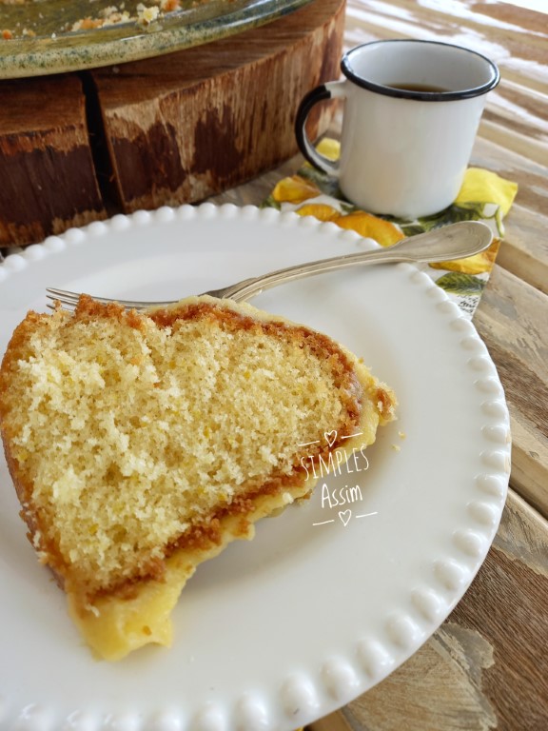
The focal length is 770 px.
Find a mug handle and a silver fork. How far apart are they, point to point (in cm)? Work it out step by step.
Mug handle: pixel (302, 121), depth ≈ 38.9 cm
Silver fork: pixel (401, 251), depth ≈ 33.5 cm
Offset across the image ≈ 8.4 cm
Depth offset = 38.9 − 33.5 = 5.4 cm
Straight-line distance = √(offset across the image² + depth offset²) = √(8.4² + 5.4²) = 10.0 cm
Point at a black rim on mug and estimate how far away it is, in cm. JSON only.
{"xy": [419, 93], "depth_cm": 34.5}
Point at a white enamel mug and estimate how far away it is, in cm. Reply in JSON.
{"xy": [403, 124], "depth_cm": 35.5}
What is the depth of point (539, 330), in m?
0.340
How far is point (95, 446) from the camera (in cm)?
26.6
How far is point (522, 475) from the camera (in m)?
0.295
